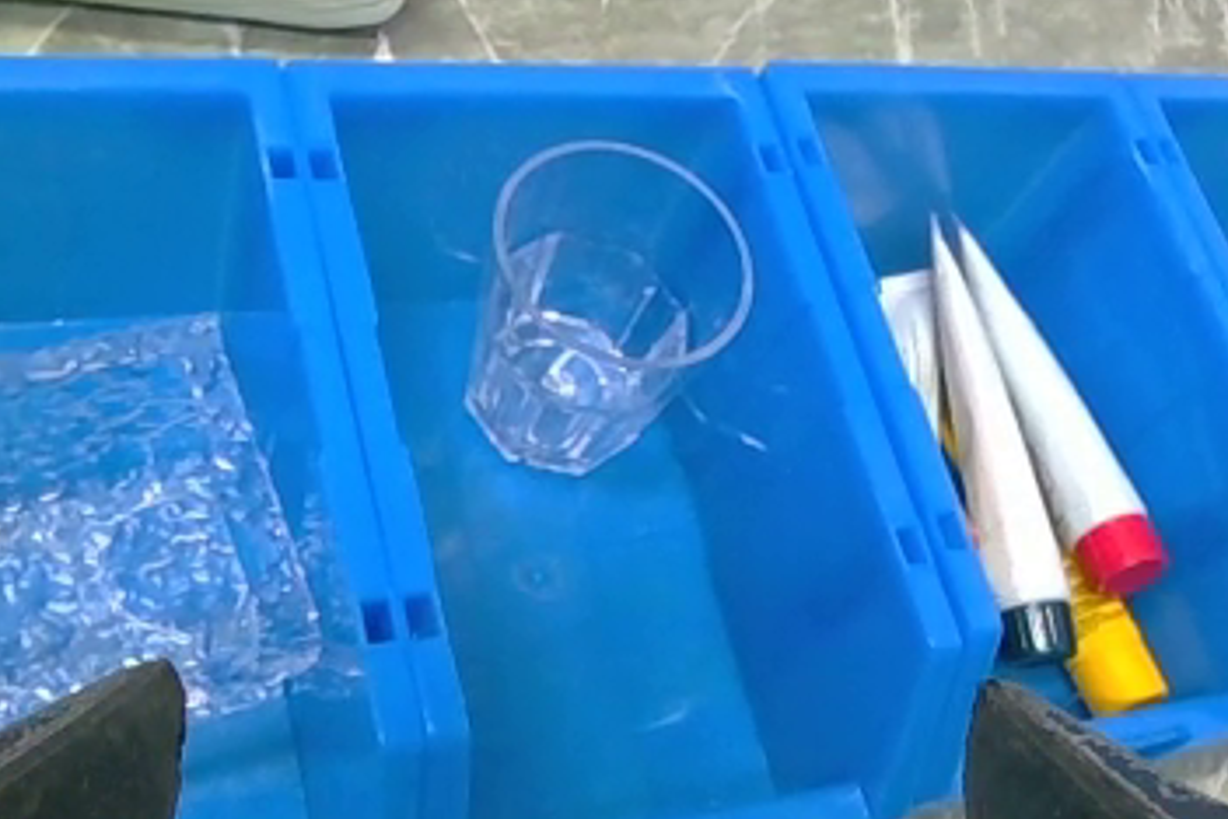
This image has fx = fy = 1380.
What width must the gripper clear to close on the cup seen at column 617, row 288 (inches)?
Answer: 3.3 in
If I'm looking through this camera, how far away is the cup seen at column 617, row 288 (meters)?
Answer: 0.487 m
